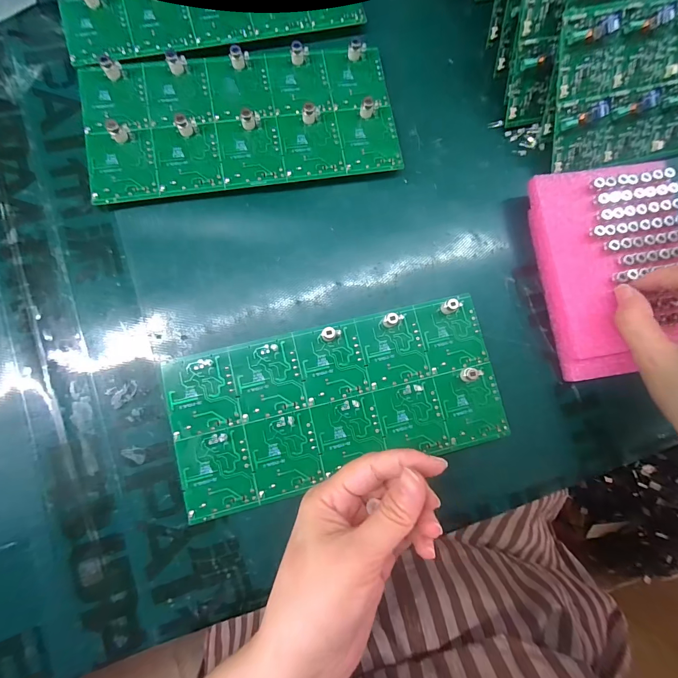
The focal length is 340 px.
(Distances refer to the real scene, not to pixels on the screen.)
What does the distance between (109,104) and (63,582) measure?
0.33 metres

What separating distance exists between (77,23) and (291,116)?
0.557ft

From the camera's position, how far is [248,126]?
25.0 centimetres

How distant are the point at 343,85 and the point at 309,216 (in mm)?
109

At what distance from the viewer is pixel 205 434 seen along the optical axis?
223 mm

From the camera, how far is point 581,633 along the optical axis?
0.890 ft

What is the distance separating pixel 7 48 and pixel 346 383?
354 millimetres

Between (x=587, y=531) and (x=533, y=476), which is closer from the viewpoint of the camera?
(x=533, y=476)

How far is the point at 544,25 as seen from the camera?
0.804 ft

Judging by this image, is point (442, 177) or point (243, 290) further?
point (442, 177)

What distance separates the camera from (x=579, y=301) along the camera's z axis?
25.1cm

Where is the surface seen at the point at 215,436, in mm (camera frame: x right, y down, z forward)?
(-82, 65, 223)

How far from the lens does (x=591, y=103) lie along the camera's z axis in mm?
260

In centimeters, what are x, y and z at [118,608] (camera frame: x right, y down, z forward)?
(-14.0, 17.1, 21.3)

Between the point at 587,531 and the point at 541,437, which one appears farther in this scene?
the point at 587,531

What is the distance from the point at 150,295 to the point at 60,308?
0.06 metres

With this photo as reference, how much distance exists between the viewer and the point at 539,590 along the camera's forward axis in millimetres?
274

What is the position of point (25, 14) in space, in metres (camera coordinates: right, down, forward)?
(-0.237, -0.245, 0.254)

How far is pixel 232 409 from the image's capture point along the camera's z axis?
226mm

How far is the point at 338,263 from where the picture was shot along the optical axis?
10.12 inches

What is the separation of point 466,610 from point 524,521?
0.408ft
